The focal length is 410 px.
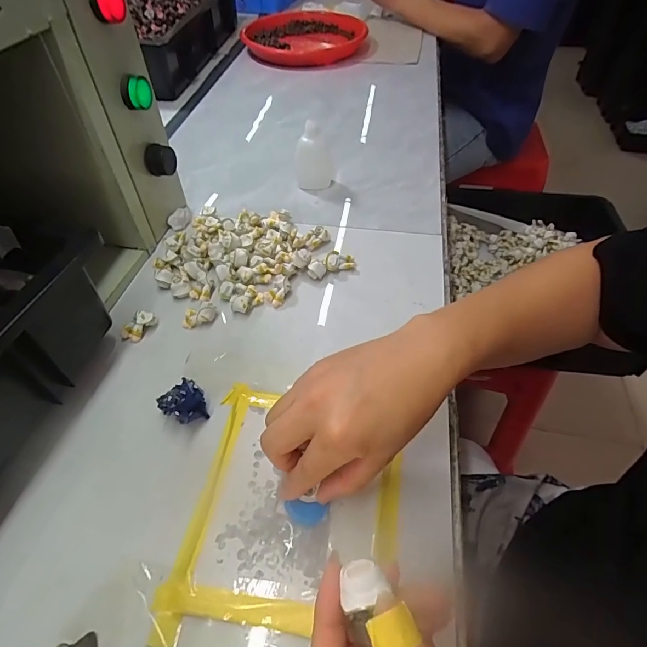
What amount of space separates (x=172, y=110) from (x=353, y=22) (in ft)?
1.542

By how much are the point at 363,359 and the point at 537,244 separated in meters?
0.668

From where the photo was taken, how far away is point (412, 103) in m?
0.673

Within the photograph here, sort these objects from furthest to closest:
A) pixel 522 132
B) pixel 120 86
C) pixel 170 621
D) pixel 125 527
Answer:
pixel 522 132 → pixel 120 86 → pixel 125 527 → pixel 170 621

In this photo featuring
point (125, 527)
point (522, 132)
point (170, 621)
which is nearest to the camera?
point (170, 621)

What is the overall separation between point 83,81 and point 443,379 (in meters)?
0.351

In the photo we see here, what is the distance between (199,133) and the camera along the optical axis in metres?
0.631

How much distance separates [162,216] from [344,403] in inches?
13.66

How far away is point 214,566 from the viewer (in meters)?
0.253

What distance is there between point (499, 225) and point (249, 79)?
1.841ft

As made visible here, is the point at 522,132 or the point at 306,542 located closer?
the point at 306,542

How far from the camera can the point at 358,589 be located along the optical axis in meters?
0.177

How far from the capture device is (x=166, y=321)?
386 mm

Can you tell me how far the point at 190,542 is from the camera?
0.264 meters

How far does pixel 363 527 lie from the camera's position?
0.885 ft

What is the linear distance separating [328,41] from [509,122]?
52.8 cm

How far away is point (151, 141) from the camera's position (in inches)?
16.57

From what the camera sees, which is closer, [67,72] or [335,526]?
[335,526]

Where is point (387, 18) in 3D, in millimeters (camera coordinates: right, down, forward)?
(154, -737, 1001)

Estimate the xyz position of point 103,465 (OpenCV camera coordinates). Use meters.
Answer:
(-0.163, 0.105, 0.307)

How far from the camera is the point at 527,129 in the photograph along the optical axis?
3.740 ft

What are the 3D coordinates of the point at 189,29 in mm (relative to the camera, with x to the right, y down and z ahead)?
(-241, -530, 746)

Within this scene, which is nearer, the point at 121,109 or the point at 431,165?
the point at 121,109
